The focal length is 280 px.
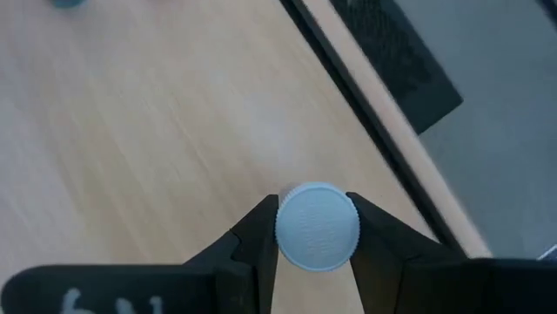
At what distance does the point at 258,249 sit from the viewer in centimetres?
6.8

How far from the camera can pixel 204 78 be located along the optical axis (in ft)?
0.48

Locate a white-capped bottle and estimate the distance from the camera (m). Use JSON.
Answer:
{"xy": [317, 226], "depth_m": 0.082}

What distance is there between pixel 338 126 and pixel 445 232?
0.09 meters

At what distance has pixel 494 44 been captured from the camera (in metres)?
1.00

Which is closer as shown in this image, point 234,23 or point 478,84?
point 234,23

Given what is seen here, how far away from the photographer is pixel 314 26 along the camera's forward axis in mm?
162

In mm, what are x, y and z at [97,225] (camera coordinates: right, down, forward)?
(-90, 33, 135)

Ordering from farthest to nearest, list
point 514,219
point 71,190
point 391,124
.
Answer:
1. point 514,219
2. point 391,124
3. point 71,190

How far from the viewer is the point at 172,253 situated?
0.14 m

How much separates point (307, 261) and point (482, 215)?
3.472 feet

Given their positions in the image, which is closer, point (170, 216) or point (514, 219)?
point (170, 216)

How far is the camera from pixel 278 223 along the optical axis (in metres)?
0.08

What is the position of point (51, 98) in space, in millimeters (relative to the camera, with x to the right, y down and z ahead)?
(-115, -30, 138)

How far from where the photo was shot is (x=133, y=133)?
141 mm

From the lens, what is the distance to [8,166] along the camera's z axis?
134mm

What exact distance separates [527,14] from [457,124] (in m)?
0.54

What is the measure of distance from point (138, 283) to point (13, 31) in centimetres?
17.4
